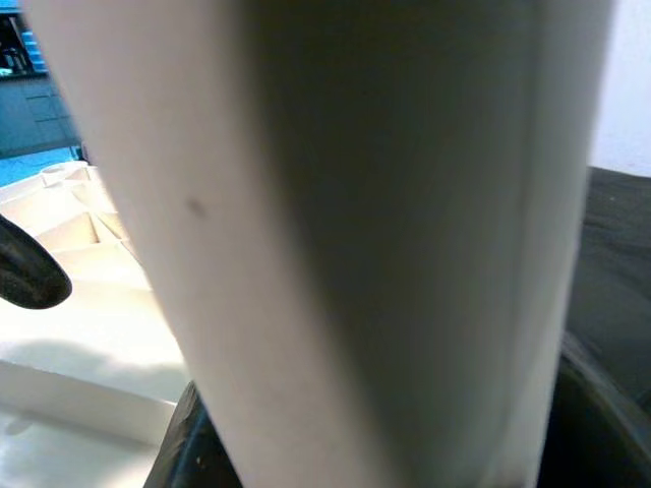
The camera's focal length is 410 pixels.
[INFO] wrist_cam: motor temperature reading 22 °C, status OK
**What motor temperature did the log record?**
22 °C

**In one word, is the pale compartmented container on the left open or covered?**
Open

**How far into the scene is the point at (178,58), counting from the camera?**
1.3 inches

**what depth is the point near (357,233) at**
1.5 inches

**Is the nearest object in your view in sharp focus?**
No, it's blurry.

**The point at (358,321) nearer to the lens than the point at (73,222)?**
Yep

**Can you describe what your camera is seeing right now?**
A large, pale, blurry object with a dark shaded area fills the middle of my view. To its left are a rounded black tip and a pale container with dividers, with a blue-tinted area behind them. On the right there is dark material below a pale wall-like surface.

